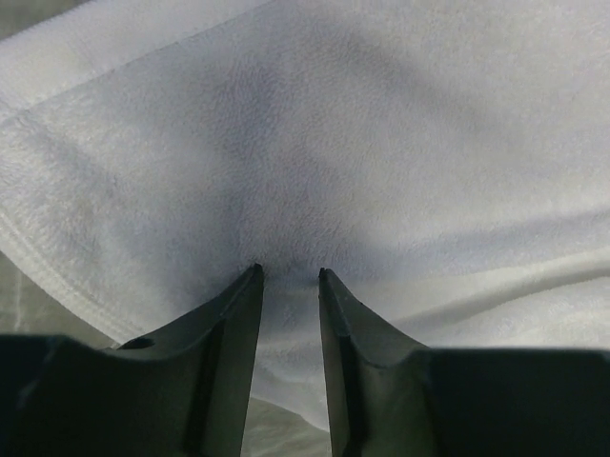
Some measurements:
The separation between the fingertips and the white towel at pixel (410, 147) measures 72 millimeters.
